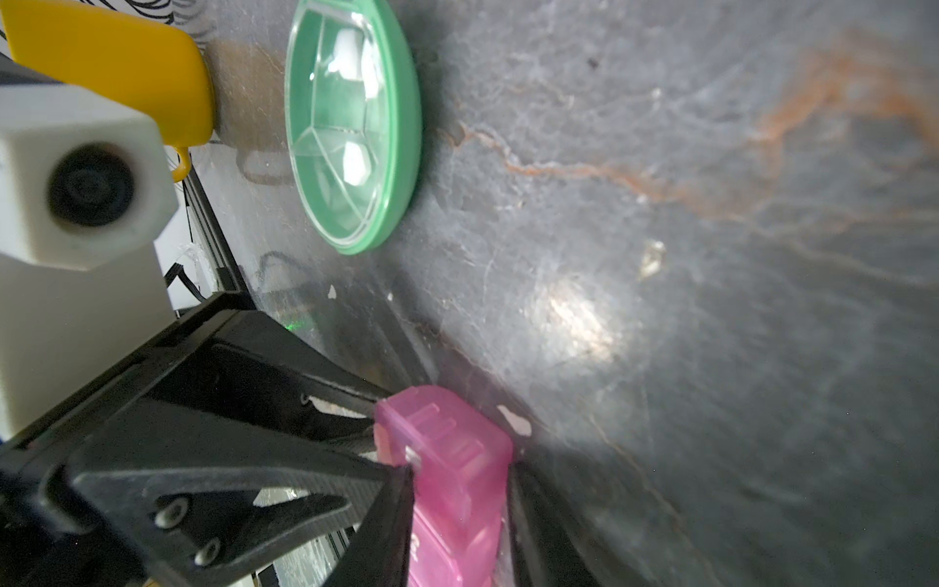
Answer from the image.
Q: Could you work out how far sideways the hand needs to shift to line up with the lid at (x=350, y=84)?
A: left: 3.6 centimetres
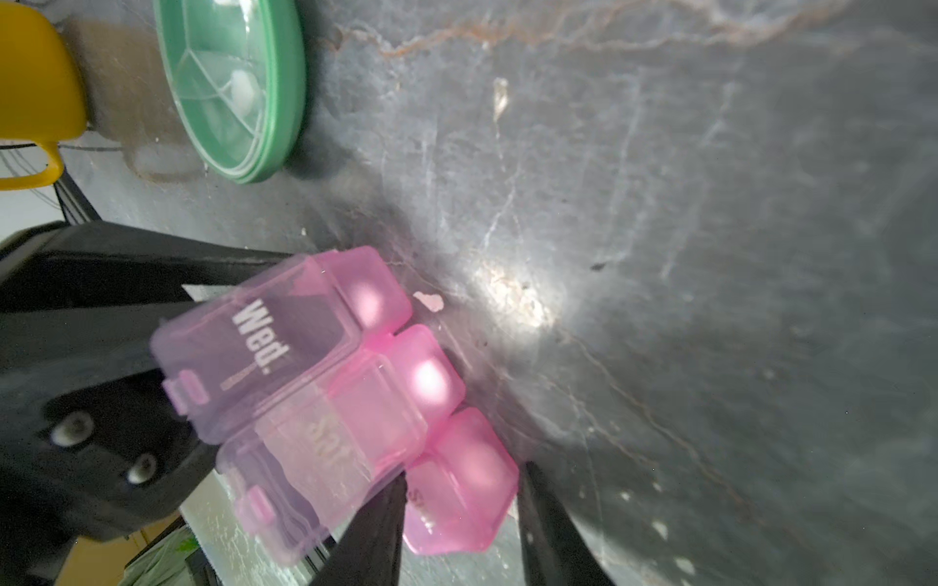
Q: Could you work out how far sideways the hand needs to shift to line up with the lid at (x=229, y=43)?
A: left: 7.8 centimetres
